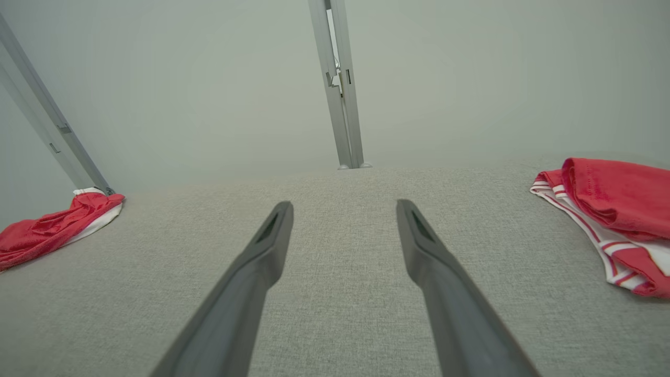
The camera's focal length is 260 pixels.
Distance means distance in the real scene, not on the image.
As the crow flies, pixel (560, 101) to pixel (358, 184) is 22.2 inches.
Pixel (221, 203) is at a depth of 16.8 inches.
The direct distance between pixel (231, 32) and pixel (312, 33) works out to 8.4 inches.
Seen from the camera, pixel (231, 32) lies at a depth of 25.7 inches.
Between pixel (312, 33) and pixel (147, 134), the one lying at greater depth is pixel (147, 134).
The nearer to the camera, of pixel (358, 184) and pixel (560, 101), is pixel (358, 184).
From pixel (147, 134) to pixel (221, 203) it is 25.9 inches.
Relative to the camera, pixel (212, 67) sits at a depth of 27.8 inches.
